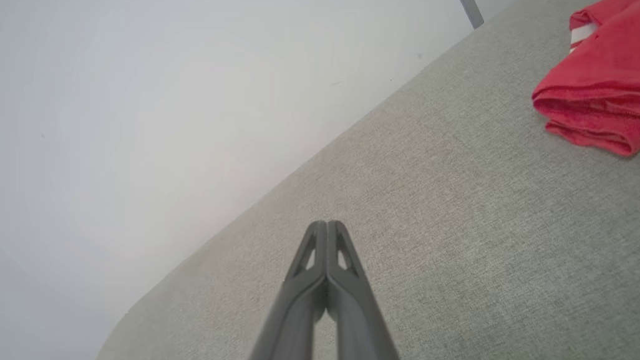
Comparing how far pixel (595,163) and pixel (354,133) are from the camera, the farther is pixel (354,133).
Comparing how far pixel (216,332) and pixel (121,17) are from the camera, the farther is pixel (121,17).
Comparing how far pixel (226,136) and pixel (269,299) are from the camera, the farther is pixel (226,136).
